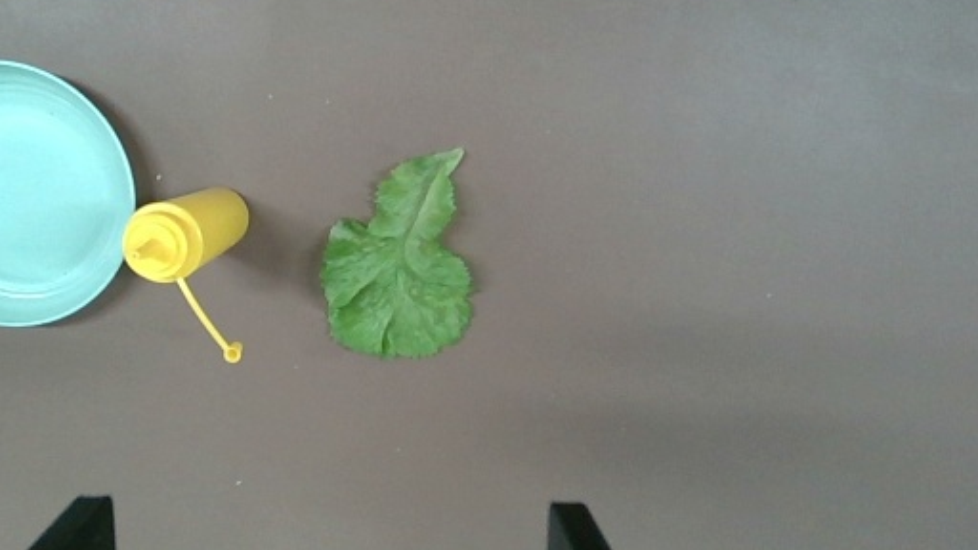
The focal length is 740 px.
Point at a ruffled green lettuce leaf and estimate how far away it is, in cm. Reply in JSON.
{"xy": [400, 264], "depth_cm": 56.1}
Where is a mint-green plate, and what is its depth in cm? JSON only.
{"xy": [0, 190], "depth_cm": 56.3}
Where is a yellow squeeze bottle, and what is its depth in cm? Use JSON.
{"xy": [190, 235], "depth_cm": 42.4}
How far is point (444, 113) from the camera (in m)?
0.550
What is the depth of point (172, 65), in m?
0.549
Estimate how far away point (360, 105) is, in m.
0.551
